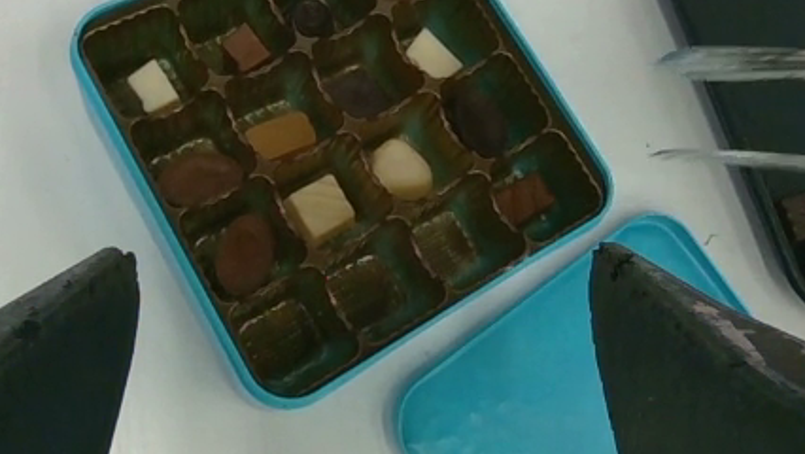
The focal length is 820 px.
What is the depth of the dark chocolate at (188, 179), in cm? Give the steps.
True size: about 3.5 cm
Edges: (159, 190), (236, 164)
Size in the image = sqrt((236 - 159)^2 + (190 - 164)^2) = 81 px
Depth = focal length * true size / size in the image = 820 * 3.5 / 81 = 35.4 cm
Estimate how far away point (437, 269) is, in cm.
36.5
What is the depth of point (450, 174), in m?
0.379
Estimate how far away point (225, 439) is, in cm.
34.9
